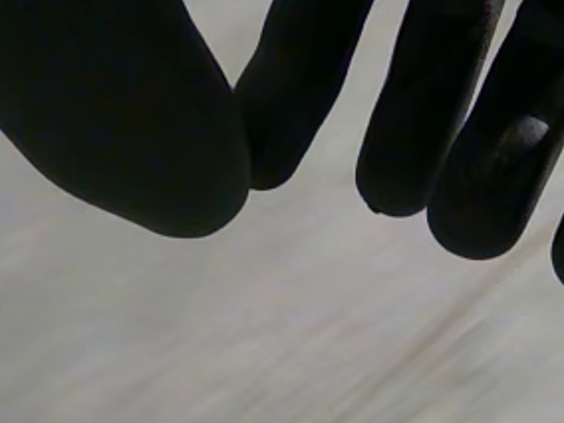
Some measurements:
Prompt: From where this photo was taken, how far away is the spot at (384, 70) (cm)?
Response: 83.5 cm

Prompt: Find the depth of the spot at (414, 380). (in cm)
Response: 59.9 cm

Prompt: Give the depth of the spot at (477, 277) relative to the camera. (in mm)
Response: 662 mm

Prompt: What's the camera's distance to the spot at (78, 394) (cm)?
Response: 60.4 cm

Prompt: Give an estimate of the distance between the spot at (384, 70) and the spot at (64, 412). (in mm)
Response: 470 mm

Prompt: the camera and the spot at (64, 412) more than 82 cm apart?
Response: no

